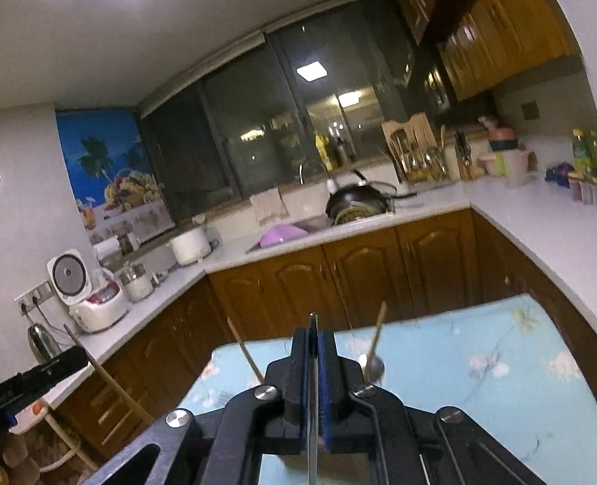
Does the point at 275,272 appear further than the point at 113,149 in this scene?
No

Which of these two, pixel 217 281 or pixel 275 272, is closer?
pixel 275 272

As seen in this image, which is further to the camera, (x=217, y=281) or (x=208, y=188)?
(x=208, y=188)

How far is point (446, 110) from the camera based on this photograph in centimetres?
152.3

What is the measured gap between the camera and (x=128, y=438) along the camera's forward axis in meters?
0.79

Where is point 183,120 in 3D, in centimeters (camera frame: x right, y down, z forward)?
(-96.0, -102.9, 209.8)

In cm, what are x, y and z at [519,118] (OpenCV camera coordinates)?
(123.0, -73.7, 114.2)

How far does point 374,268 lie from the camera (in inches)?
50.70

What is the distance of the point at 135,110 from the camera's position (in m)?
2.10

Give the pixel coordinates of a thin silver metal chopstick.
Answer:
(313, 476)

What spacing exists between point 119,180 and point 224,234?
0.96 meters

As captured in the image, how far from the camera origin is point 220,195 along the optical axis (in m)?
2.20

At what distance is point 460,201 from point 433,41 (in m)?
1.08

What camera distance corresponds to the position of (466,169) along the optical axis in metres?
1.32

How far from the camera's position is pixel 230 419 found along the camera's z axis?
61 millimetres

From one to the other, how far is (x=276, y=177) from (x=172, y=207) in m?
1.01

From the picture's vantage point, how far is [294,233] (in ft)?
5.35

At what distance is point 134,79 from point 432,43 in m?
2.07
